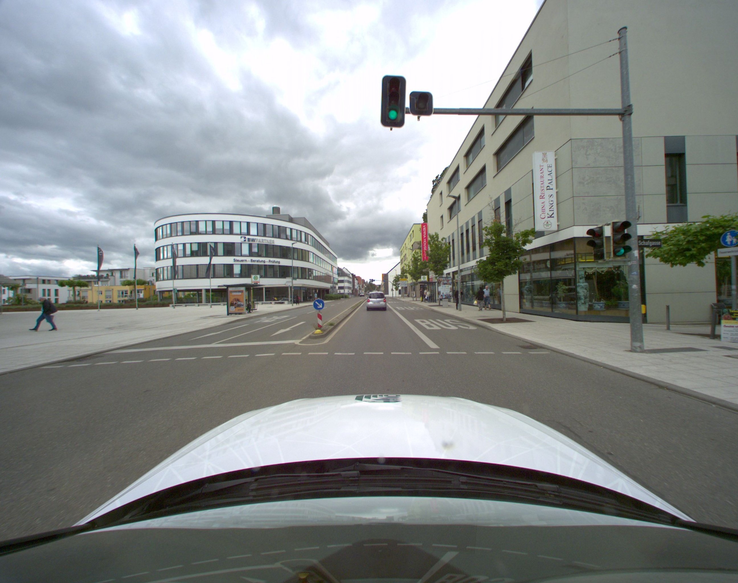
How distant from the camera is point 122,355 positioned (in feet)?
26.5

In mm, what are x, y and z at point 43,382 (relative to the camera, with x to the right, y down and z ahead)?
(-6530, 1811, 5452)

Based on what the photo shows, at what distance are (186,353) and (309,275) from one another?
178ft

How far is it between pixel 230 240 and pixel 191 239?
20.5ft

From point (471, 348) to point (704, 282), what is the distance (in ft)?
41.0

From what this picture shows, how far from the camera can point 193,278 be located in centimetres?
4630

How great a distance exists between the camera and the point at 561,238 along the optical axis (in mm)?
12563

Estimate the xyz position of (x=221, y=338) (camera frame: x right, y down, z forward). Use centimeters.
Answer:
(-587, 183, 1062)

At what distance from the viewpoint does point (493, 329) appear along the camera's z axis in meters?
10.7

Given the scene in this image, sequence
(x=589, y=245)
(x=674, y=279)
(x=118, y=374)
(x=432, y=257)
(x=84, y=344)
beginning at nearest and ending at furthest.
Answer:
(x=118, y=374)
(x=589, y=245)
(x=84, y=344)
(x=674, y=279)
(x=432, y=257)

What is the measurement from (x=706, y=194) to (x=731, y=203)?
112cm

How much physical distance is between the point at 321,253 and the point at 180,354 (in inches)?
2559

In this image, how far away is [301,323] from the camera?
47.7ft

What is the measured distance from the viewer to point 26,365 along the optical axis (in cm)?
725

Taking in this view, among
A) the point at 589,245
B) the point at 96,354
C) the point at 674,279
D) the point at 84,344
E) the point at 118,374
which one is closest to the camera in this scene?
the point at 118,374

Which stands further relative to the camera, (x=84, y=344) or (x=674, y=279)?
(x=674, y=279)

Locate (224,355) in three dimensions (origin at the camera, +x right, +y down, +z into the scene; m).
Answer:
(-3.86, 1.67, 7.12)

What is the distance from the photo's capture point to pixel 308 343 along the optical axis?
8277mm

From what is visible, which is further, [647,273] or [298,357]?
[647,273]

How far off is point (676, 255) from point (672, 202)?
617 cm

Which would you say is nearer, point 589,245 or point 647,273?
point 589,245

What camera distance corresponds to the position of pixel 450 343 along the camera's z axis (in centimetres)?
825

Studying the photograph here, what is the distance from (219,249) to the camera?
4674 cm
